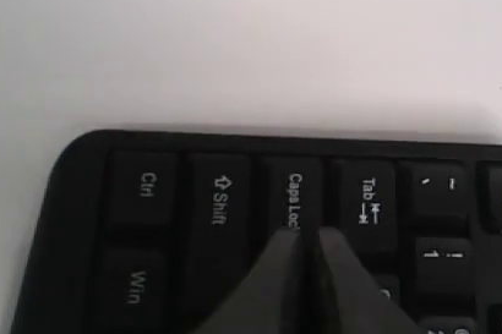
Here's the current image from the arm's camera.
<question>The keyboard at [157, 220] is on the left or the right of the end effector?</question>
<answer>left</answer>
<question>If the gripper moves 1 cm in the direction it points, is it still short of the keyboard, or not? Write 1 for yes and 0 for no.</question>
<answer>1</answer>
